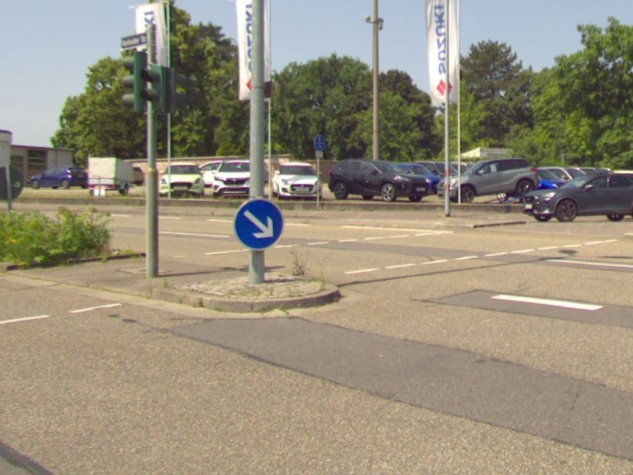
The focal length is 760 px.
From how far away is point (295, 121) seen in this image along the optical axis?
57549 mm

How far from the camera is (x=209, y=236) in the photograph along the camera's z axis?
1874 cm

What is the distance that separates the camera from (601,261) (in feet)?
38.6

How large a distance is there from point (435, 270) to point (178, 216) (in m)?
18.2

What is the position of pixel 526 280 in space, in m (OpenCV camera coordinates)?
(2.76, 0.56, 9.81)

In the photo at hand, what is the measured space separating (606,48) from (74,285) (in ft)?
74.9

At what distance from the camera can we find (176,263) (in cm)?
1327

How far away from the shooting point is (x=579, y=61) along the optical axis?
28.9 m

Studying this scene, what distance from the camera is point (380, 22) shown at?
117 feet

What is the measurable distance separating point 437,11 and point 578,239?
586 inches

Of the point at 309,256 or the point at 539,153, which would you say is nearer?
the point at 309,256

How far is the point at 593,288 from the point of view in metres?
8.91

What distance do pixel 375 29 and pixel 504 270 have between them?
26.4m

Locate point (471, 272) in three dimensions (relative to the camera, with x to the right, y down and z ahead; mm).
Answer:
(2271, 504, 10970)

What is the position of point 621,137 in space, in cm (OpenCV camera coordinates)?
(1184, -373, 2784)

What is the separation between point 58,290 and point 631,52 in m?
25.7

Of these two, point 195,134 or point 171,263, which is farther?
point 195,134

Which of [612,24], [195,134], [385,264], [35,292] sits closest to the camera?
[35,292]

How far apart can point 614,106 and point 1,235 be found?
2434cm

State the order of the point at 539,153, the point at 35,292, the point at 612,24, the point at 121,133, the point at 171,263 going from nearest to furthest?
the point at 35,292 < the point at 171,263 < the point at 612,24 < the point at 539,153 < the point at 121,133

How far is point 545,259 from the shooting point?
40.1ft

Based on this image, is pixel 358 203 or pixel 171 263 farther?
pixel 358 203

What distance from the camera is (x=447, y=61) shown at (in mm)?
27950
